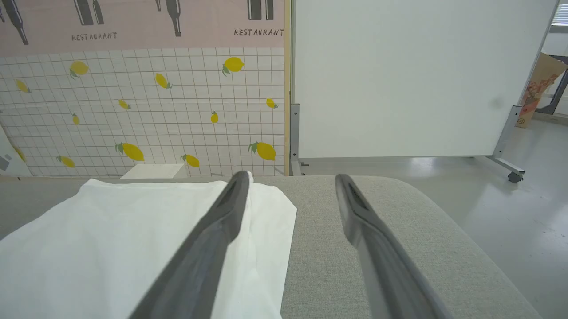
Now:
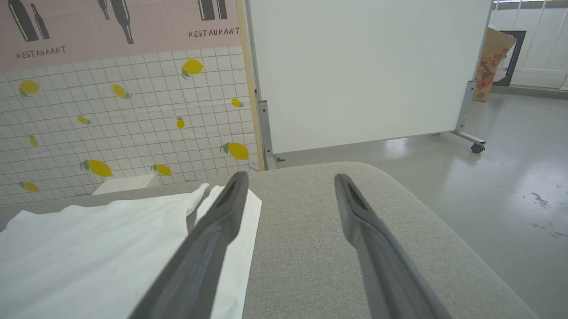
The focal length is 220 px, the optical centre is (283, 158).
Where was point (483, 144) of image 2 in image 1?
[521, 174]
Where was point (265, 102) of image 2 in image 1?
[298, 105]
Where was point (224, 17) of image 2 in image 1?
[271, 18]
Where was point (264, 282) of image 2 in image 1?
[301, 295]
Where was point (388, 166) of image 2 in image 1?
[417, 185]
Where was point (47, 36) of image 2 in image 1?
[101, 22]
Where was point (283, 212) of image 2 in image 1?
[319, 223]
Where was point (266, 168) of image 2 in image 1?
[290, 171]
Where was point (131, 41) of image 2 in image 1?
[178, 34]
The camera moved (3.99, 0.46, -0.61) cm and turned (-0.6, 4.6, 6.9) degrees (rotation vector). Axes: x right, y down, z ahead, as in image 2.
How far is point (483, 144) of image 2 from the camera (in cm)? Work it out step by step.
Match in image 1: (521, 174)
Lens distortion: too large to triangulate
Estimated depth ~ 113.3 cm
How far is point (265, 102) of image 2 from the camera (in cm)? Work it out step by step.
Match in image 1: (298, 105)
Lens distortion: small
Corrected for the turn = (298, 105) rotated by (0.6, -4.6, -6.9) degrees = (274, 102)
Shift in x = 274 - 265 = 9 px, too small to triangulate
Estimated depth ~ 101.0 cm
